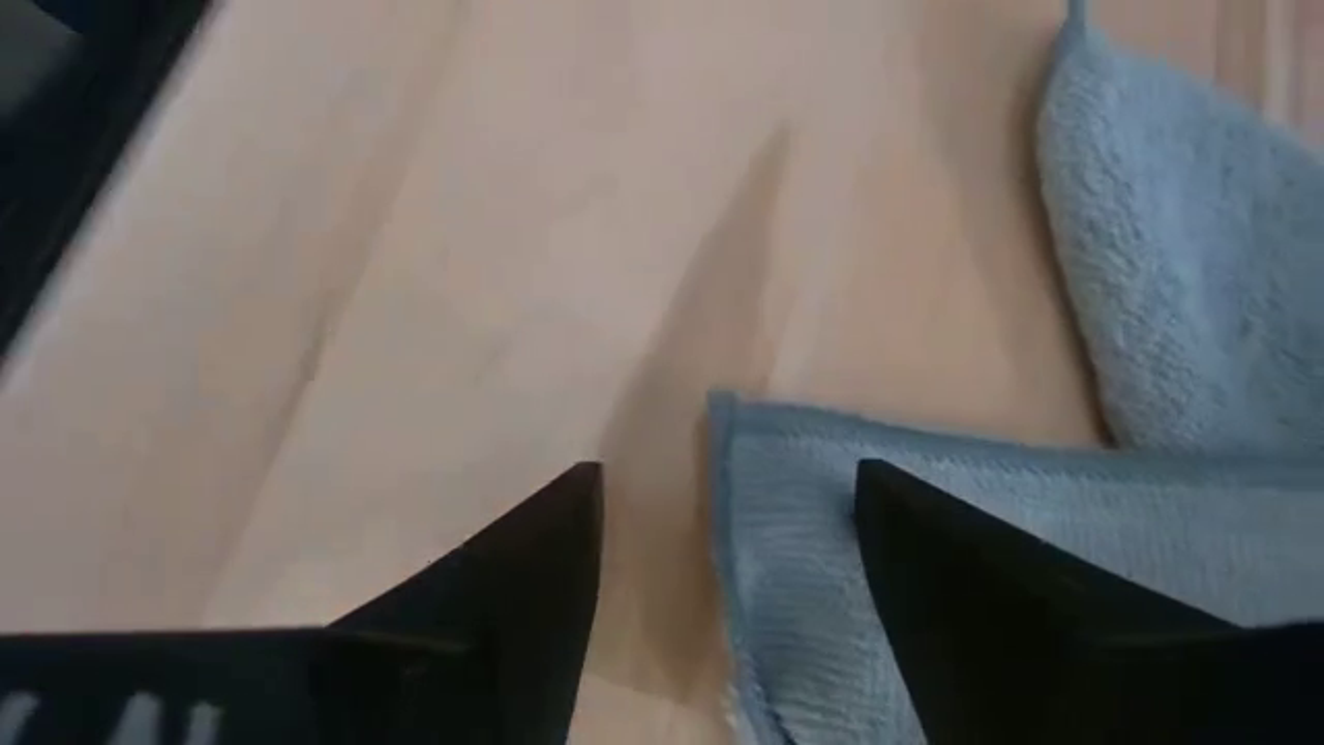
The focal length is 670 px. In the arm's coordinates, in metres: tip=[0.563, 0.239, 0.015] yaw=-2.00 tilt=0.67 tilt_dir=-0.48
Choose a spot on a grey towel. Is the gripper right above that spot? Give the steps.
Grey towel: pixel (1159, 516)
Going straight down, the gripper lands at: (725, 498)
Error right in the image ≈ 0.081 m
Error up in the image ≈ -0.002 m
Image right, in the arm's axes = (cos(yaw), sin(yaw)) = (cos(-2.00), sin(-2.00)) = (-0.416, -0.909)
Image up, in the arm's axes = (-sin(yaw), cos(yaw)) = (0.909, -0.416)
Move = error right × image right + error up × image up = 0.081 × (-0.416, -0.909) + (-0.002) × (0.909, -0.416) = (-0.036, -0.073) m
Goal = tip + move = (0.563, 0.239) + (-0.036, -0.073) = (0.527, 0.166) m
Distance to move = √((-0.036)² + (-0.073)²) = 0.081 m
Lined up (within 0.02 m)? 0.081 ≥ 0.02, so no
